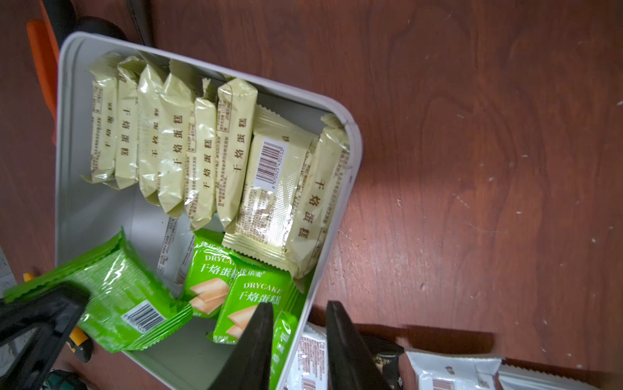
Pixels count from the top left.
Within 50 mm, is the end effector aimed at the white packet at (442, 371)?
Answer: No
what sideways move puts the gripper in line with the green packet at (133, 313) (mm)? Roughly is fine.
Answer: left: 111
